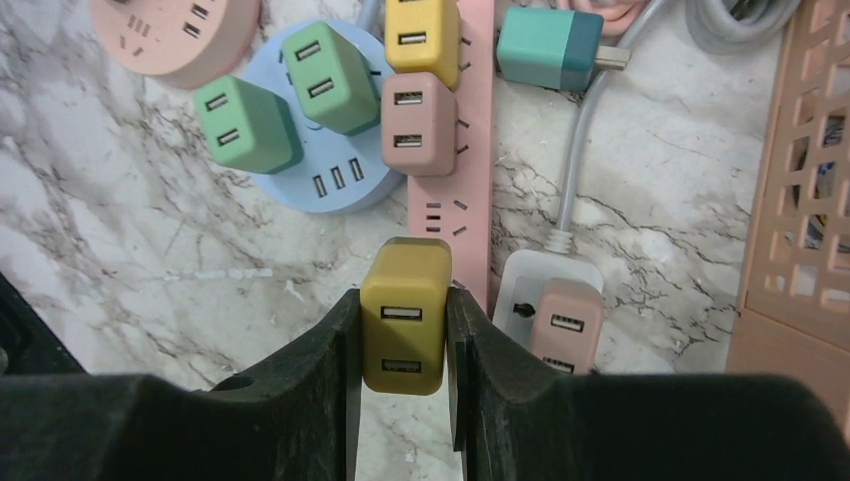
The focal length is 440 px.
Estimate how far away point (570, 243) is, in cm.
22.9
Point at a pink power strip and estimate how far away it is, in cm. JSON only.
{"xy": [450, 200], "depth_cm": 22.8}
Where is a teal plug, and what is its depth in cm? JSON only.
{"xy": [550, 52], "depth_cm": 19.9}
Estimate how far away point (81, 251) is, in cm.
32.9
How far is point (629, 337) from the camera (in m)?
0.236
